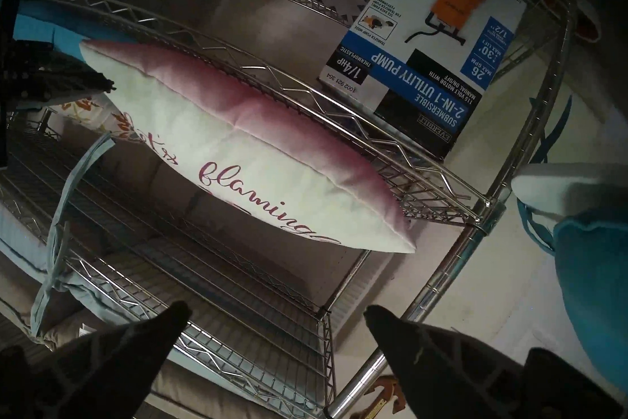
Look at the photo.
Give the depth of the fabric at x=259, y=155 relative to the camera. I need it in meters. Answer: 0.318 meters
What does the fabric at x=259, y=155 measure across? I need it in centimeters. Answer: 14.8 centimeters
